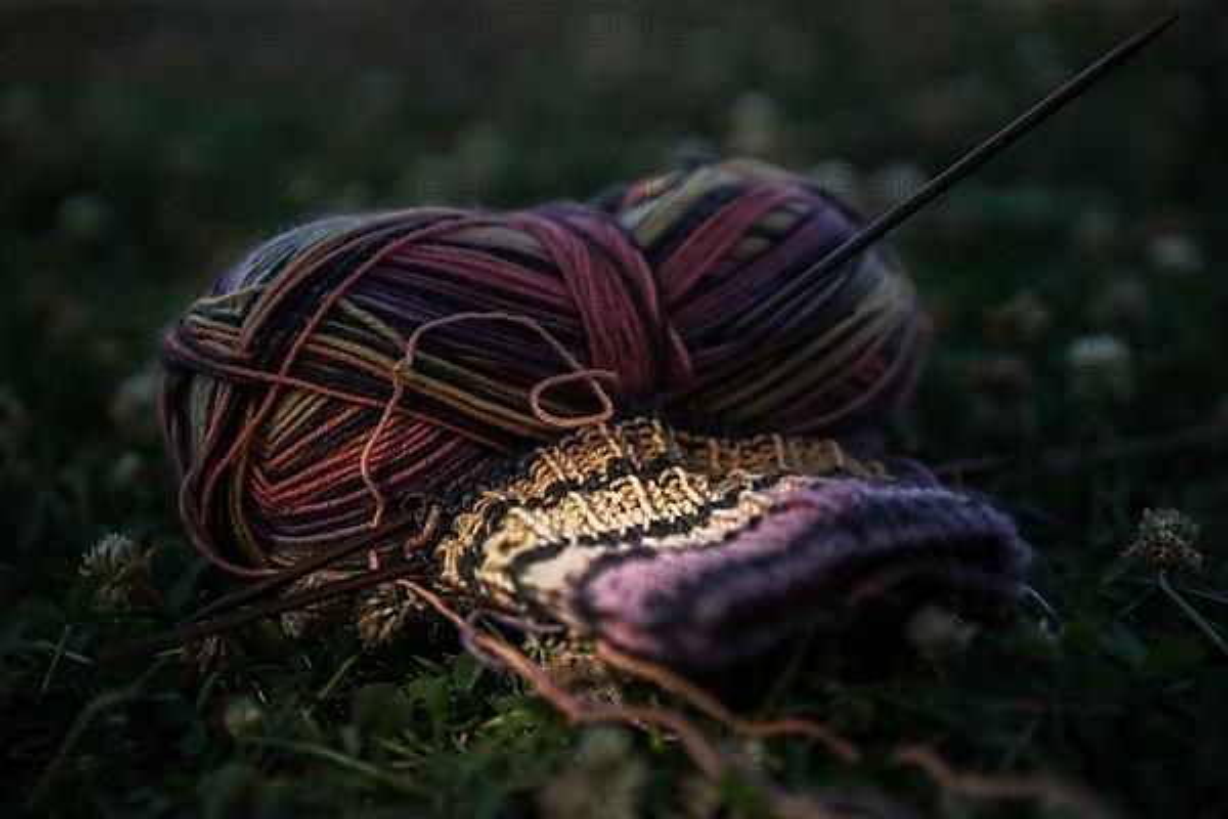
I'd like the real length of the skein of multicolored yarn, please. The true length of the skein of multicolored yarn, not its pixel size, is 0.15 metres.
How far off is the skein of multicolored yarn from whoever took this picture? The image puts the skein of multicolored yarn at a depth of 0.38 metres.
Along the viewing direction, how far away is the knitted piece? The knitted piece has a depth from the camera of 0.33 metres.
